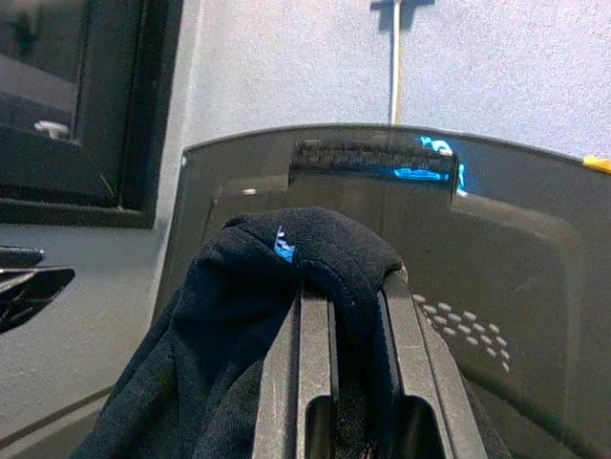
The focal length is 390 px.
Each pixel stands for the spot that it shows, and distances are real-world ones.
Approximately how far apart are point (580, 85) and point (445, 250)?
30.7 cm

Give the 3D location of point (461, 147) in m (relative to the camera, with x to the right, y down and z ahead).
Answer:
(0.121, -0.060, 0.301)

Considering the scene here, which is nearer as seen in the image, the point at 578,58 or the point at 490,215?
the point at 490,215

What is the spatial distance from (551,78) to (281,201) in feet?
1.173

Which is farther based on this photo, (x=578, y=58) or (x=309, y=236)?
(x=578, y=58)

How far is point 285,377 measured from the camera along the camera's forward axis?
69 mm

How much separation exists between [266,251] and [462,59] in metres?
0.498

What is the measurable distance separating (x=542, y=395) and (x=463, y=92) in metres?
0.363

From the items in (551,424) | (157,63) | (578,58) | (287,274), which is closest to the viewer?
(287,274)

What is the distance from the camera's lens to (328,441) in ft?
0.220

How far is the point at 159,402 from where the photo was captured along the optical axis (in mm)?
117

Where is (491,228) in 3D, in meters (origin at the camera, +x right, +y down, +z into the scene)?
(0.136, 0.002, 0.284)

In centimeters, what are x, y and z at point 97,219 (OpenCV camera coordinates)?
(-28.1, -0.8, 52.1)

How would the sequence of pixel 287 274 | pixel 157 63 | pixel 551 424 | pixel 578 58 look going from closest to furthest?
pixel 287 274
pixel 551 424
pixel 578 58
pixel 157 63

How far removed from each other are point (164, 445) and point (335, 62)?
1.858 ft

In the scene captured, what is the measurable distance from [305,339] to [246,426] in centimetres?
2.0

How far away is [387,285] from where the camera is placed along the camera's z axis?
0.277 ft

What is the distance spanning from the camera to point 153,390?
11.7 cm

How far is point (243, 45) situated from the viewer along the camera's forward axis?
635mm

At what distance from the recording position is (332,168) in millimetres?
346

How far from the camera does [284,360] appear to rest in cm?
7.1

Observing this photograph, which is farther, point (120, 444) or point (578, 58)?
point (578, 58)

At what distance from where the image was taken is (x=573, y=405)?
0.815 feet
